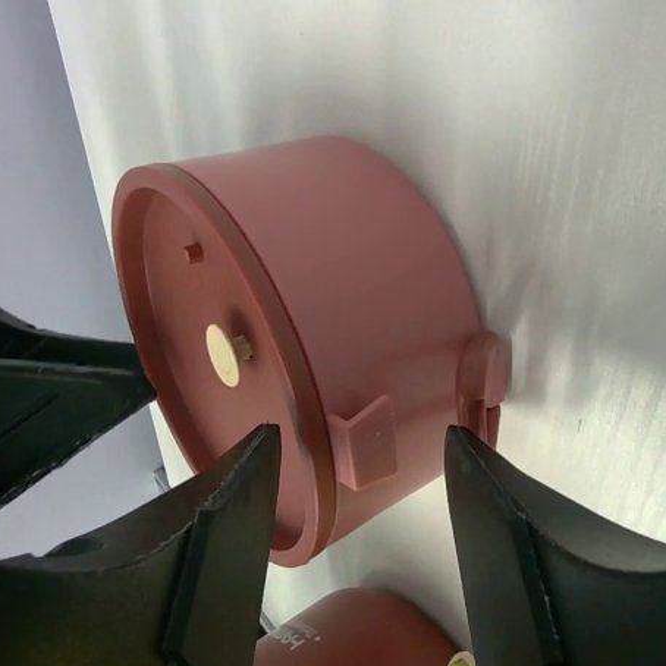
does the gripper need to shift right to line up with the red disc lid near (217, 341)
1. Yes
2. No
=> 2.
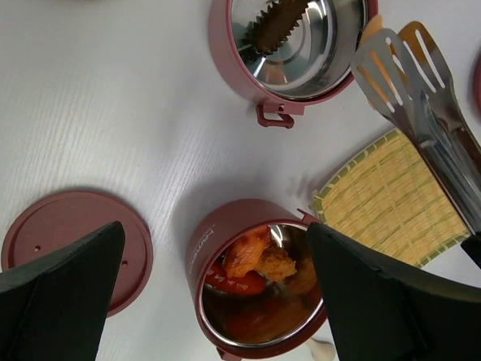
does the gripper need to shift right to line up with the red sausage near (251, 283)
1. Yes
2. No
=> 1.
